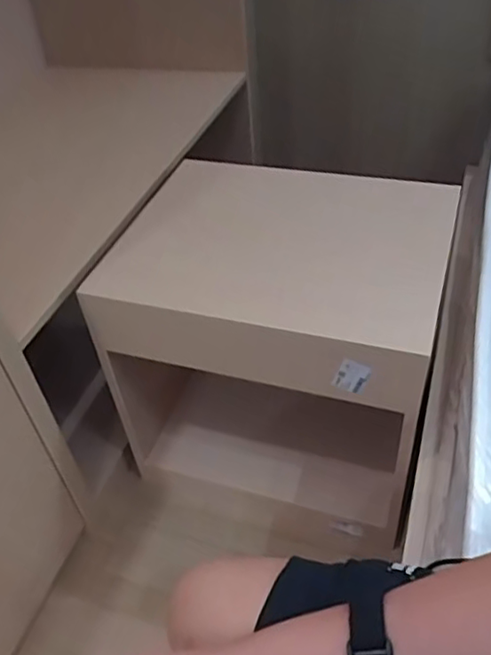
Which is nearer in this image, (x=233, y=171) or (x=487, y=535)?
(x=487, y=535)

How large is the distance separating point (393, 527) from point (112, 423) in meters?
0.59

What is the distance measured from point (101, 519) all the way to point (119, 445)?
15.1cm

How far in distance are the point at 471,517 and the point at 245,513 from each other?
647 mm

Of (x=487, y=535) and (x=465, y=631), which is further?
(x=487, y=535)

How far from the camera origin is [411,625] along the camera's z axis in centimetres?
37.6

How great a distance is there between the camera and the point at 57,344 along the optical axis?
147.1 centimetres

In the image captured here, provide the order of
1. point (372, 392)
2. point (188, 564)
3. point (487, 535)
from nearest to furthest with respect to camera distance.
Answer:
point (487, 535) → point (372, 392) → point (188, 564)

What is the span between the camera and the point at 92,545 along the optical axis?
3.728 feet

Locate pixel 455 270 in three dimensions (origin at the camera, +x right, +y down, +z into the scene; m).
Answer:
(0.365, -0.099, 1.047)

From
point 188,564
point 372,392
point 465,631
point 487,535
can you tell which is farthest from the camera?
point 188,564

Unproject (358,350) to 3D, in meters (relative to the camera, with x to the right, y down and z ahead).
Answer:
(0.147, 0.029, 0.784)

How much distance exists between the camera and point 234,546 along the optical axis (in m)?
1.14

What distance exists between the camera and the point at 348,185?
1111 millimetres

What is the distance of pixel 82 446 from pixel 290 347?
616 millimetres

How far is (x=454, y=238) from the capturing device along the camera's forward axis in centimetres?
104.8

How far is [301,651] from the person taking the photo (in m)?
0.39

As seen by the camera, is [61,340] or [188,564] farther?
[61,340]

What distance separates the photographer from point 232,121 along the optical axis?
1655mm

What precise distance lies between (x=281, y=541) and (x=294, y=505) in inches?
3.72

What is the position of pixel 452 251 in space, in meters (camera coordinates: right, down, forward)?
(0.357, -0.131, 1.044)

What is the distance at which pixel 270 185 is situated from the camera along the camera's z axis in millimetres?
1154

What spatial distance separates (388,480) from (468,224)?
0.48m
